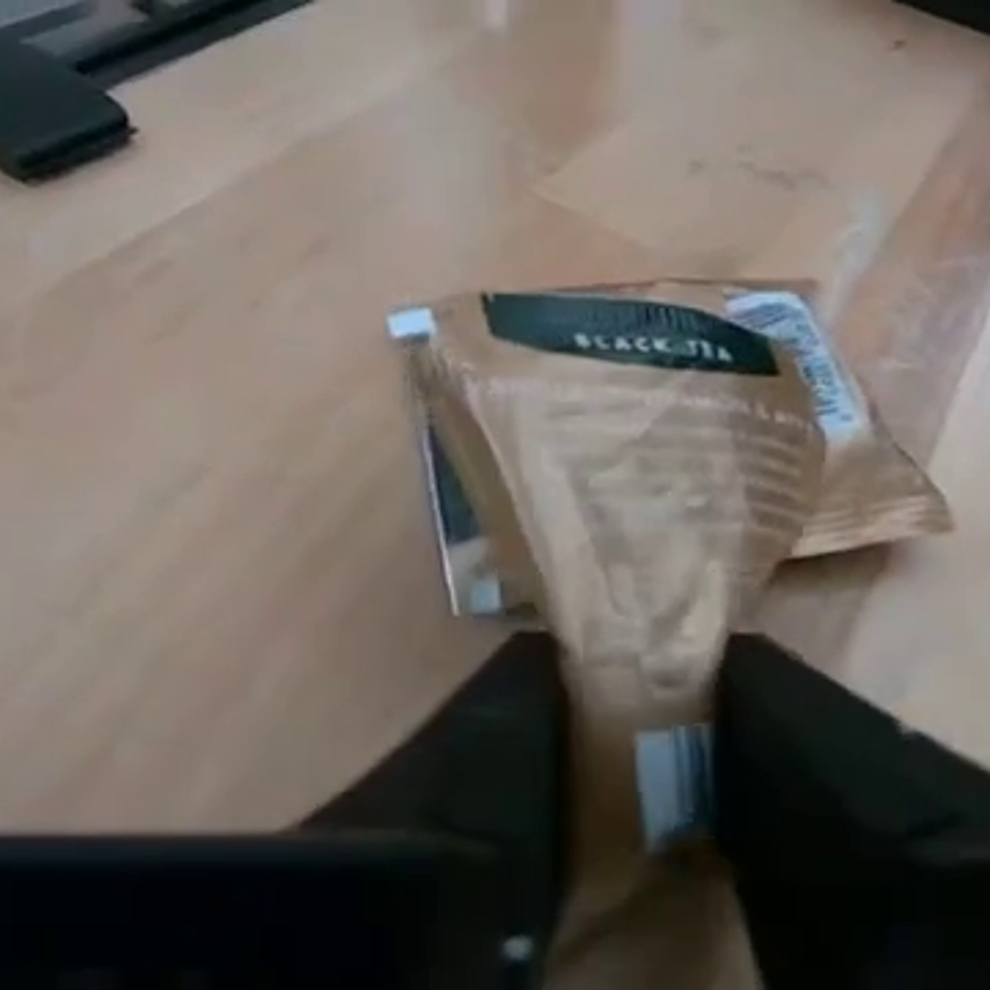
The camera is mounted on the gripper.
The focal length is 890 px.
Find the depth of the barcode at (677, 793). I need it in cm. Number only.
8.7
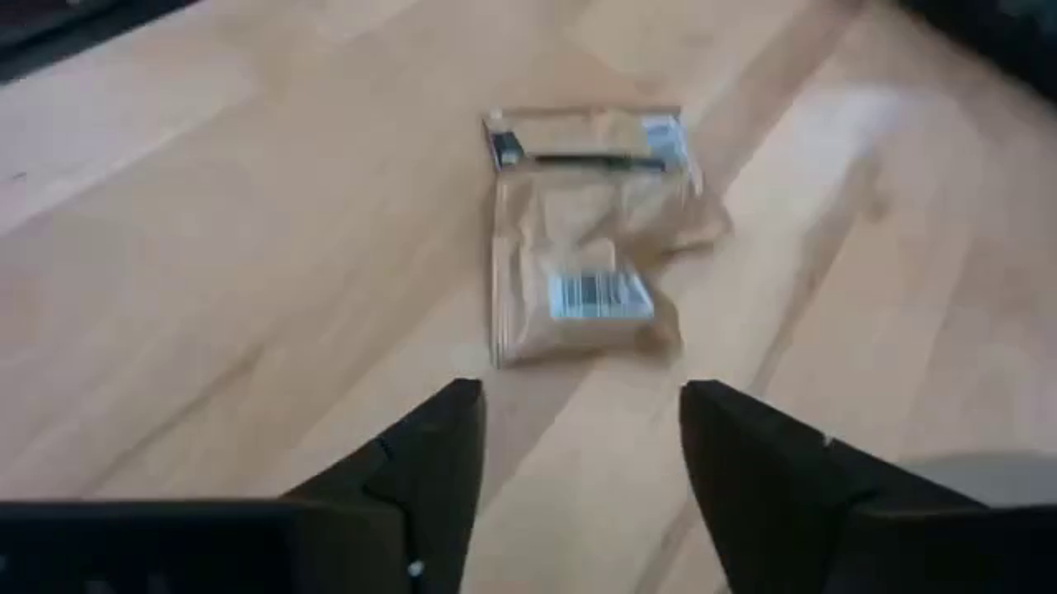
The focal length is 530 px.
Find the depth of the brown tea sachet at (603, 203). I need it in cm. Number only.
17.3
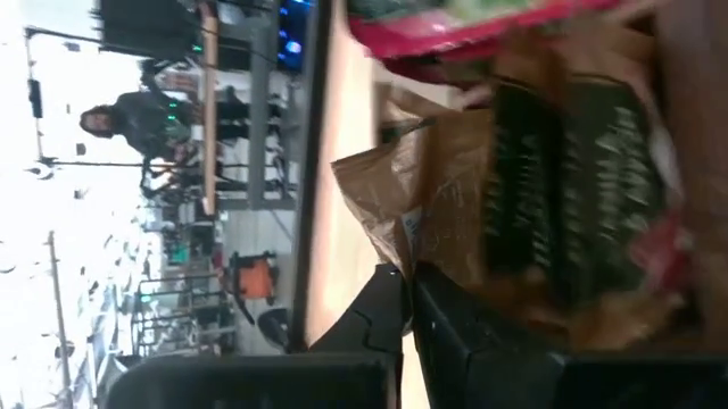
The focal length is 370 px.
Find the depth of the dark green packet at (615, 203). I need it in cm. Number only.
10.5
